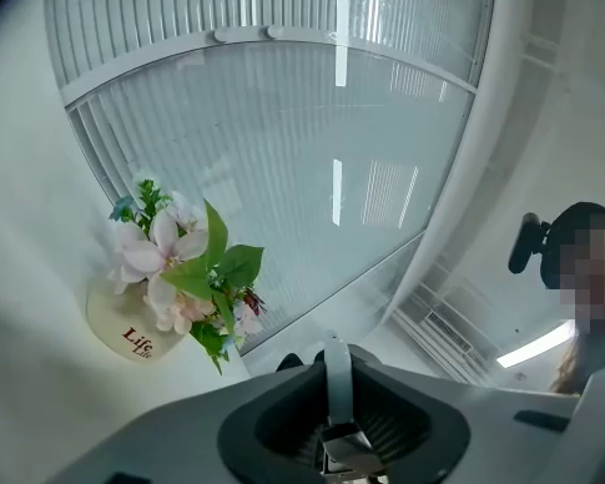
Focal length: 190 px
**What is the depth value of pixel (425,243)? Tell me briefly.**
From the lens, pixel (425,243) is about 157.5 centimeters away.

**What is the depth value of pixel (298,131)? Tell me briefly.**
From the lens, pixel (298,131) is about 45.1 centimeters away.

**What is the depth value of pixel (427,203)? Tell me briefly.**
From the lens, pixel (427,203) is about 114.0 centimeters away.

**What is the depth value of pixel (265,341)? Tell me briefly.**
From the lens, pixel (265,341) is about 89.9 centimeters away.

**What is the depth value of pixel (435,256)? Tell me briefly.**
From the lens, pixel (435,256) is about 237.6 centimeters away.

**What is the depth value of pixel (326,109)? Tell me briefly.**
From the lens, pixel (326,109) is about 44.6 centimeters away.

